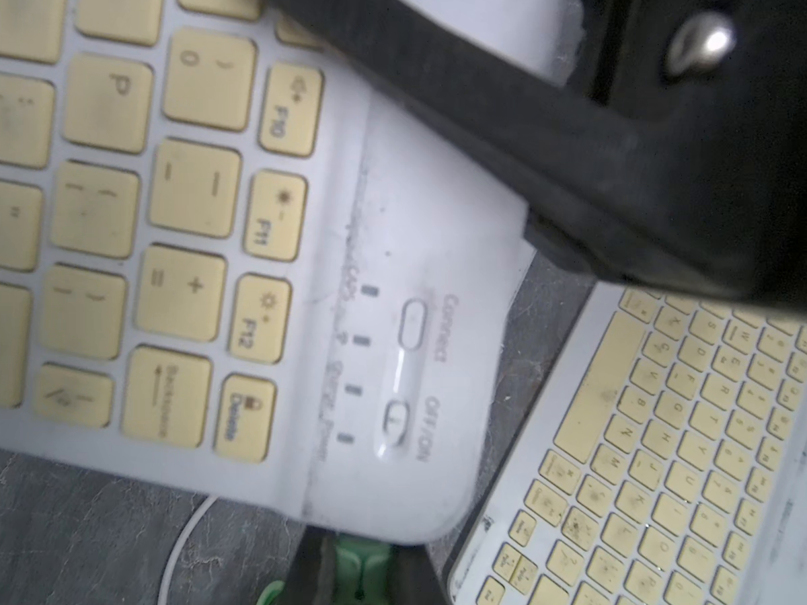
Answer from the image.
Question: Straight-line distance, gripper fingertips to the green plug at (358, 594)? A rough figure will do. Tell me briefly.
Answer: 2 cm away.

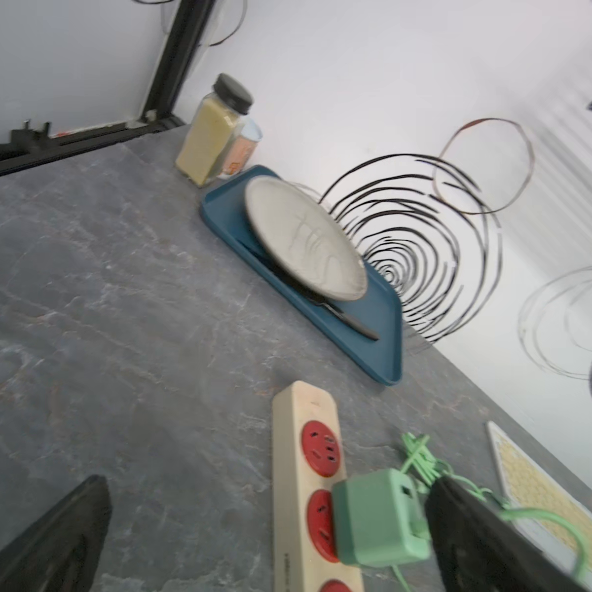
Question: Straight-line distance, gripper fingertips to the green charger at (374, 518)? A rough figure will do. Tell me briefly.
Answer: 13 cm away.

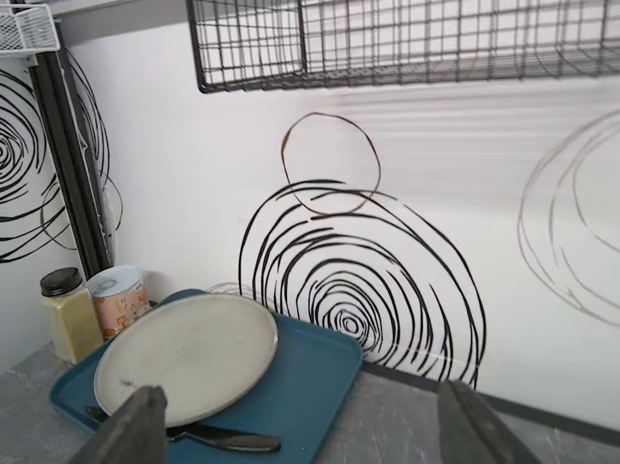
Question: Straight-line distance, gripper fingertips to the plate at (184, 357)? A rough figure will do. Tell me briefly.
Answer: 42 cm away.

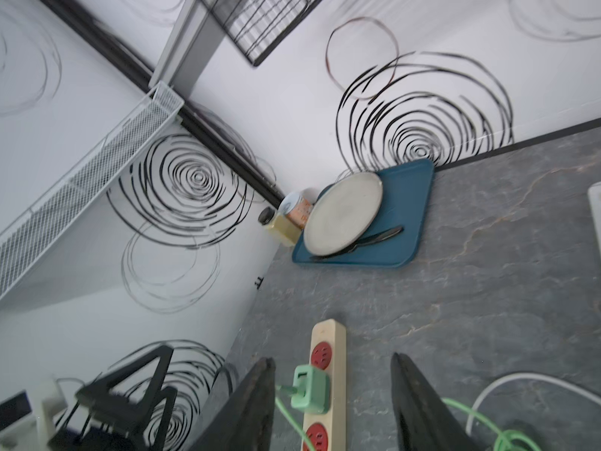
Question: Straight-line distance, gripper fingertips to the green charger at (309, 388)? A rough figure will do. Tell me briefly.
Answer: 22 cm away.

